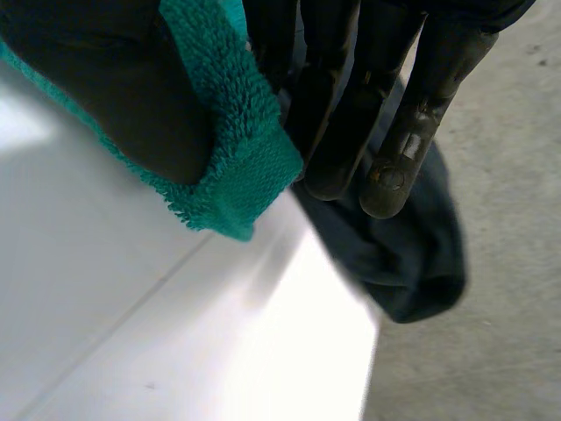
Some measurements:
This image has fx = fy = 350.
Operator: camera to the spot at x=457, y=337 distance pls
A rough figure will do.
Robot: Approximately 75 centimetres
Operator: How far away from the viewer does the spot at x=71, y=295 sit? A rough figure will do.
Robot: Approximately 11 centimetres
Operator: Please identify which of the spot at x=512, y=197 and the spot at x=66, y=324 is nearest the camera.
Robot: The spot at x=66, y=324
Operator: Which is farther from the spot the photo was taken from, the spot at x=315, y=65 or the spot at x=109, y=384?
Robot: The spot at x=315, y=65
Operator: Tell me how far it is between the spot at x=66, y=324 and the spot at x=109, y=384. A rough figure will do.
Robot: Approximately 2 centimetres
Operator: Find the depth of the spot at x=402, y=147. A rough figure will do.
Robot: Approximately 12 centimetres
